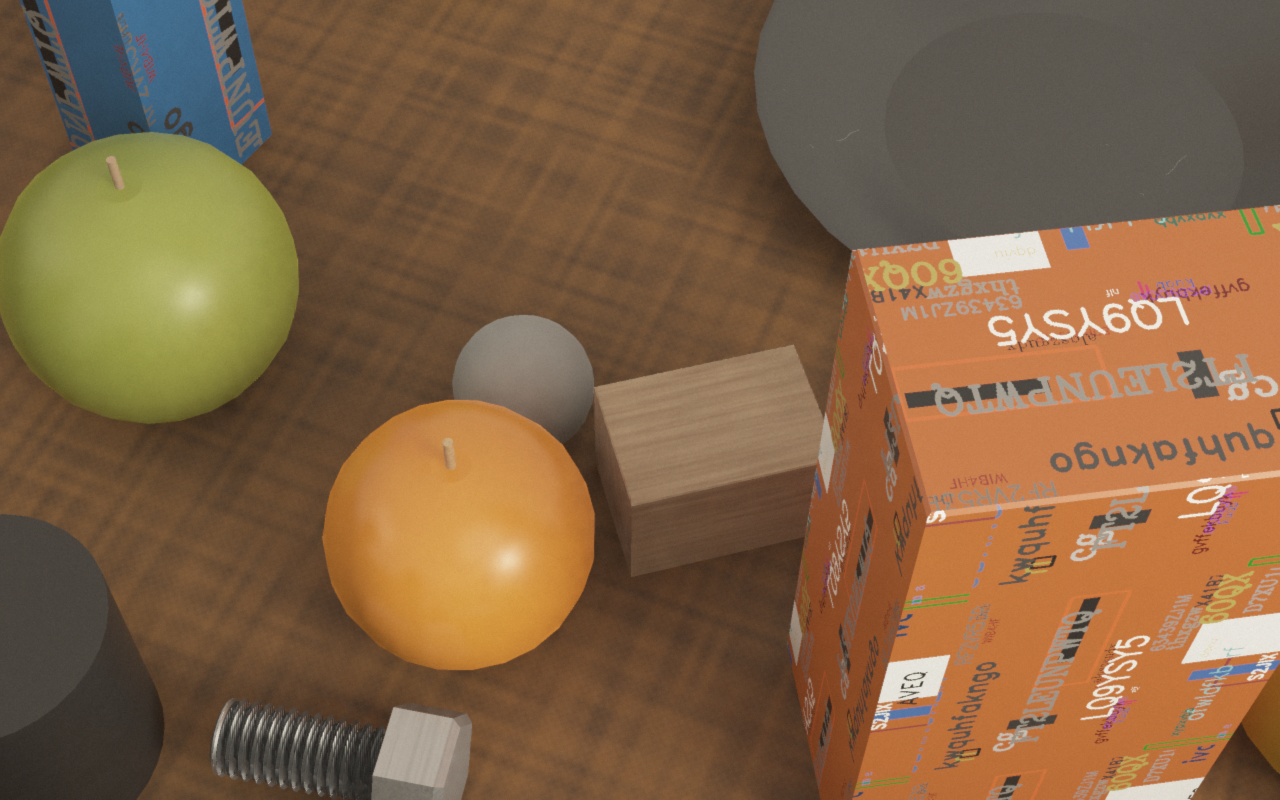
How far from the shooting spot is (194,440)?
0.513 metres

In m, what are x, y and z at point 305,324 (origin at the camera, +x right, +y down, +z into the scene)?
(-0.101, -0.023, 0.538)

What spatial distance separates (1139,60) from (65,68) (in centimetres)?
34.8

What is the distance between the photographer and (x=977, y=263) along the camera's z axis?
34.1 centimetres

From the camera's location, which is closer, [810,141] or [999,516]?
[999,516]

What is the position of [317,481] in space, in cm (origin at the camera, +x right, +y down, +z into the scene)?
(-9.2, 2.3, 50.6)

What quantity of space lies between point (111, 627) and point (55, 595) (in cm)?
1.5

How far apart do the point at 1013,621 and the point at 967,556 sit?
0.031m

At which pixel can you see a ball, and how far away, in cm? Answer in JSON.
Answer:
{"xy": [528, 372], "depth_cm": 48.2}

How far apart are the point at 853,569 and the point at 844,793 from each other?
6.9 cm

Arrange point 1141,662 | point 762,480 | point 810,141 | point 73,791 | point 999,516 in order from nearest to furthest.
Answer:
1. point 999,516
2. point 1141,662
3. point 73,791
4. point 762,480
5. point 810,141

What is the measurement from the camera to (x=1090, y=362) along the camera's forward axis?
1.075 feet

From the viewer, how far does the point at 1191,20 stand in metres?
0.608

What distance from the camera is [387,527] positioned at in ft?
1.405

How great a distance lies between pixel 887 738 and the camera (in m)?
0.382

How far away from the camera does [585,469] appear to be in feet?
1.669

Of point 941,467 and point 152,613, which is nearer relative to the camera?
point 941,467

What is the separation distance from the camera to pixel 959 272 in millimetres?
340
